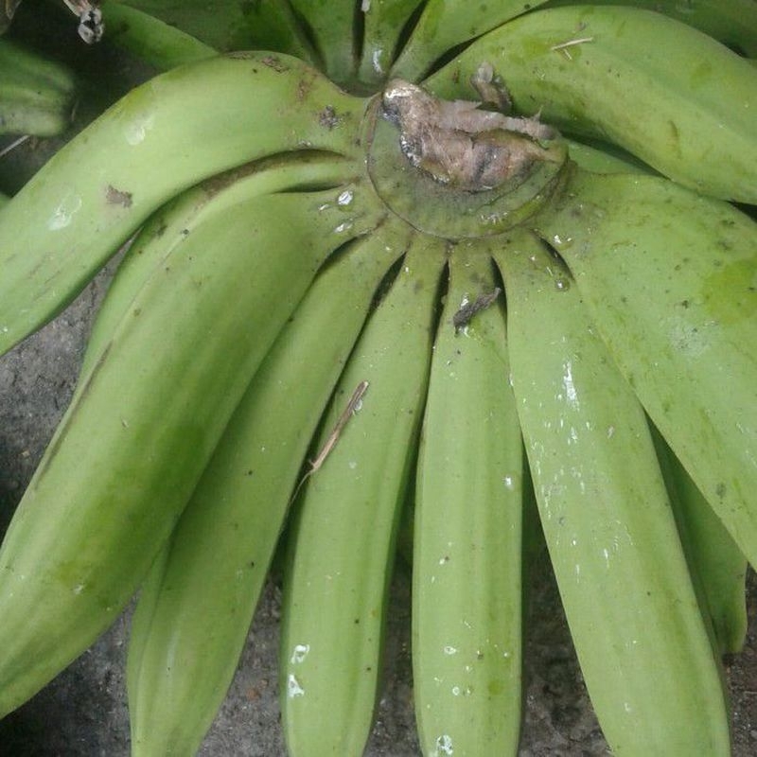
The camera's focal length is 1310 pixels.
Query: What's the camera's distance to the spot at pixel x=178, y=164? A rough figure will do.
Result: 16 in
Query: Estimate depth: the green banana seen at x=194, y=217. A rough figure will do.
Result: 16 in
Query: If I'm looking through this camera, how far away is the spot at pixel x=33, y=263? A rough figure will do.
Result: 16 in
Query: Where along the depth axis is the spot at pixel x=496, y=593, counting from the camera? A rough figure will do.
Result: 16 in
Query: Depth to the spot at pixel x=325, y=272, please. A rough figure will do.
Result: 16 in
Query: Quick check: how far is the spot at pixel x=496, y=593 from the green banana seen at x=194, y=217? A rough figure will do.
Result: 6 in
